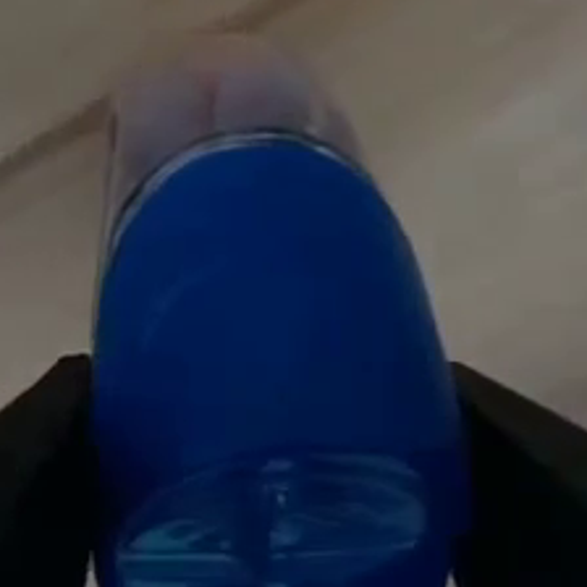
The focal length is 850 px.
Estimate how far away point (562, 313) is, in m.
0.198
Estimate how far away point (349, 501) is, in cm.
8.1
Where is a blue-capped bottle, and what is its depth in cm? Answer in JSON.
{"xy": [273, 412], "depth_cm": 7.9}
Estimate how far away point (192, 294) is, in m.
0.084
